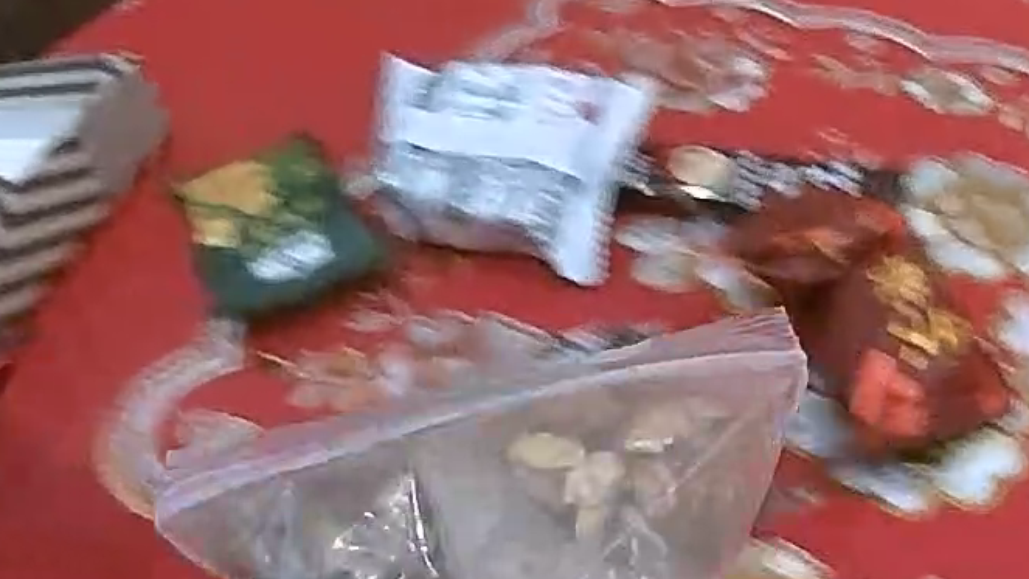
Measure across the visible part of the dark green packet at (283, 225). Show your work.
True size ~ 4.7 cm
Opposite edges: (196, 262), (345, 200)
Size in the image = sqrt((345 - 196)**2 + (262 - 200)**2) = 161 px
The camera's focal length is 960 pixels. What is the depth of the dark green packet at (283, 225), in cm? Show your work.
Depth = focal length * true size / size in the image = 960 * 4.7 / 161 = 28.0 cm
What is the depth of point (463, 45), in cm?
34.3
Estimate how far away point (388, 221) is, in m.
0.259
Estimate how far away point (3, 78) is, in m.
0.343
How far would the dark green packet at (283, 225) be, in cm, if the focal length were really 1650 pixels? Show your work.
Depth = focal length * true size / size in the image = 1650 * 4.7 / 161 = 48.2 cm
